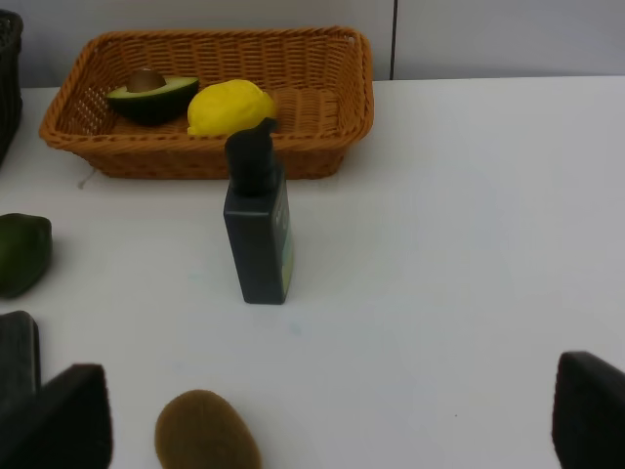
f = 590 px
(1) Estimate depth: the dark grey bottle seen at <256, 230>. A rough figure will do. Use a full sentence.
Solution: The dark grey bottle seen at <256, 230> lies at roughly 39 cm from the camera.
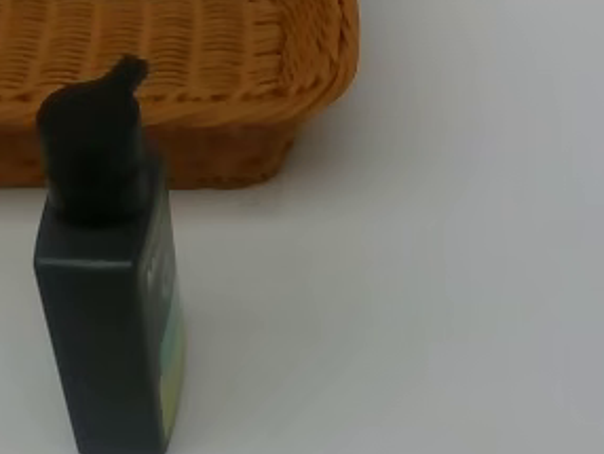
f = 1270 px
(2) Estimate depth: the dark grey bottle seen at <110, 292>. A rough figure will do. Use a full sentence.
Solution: The dark grey bottle seen at <110, 292> lies at roughly 38 cm from the camera.
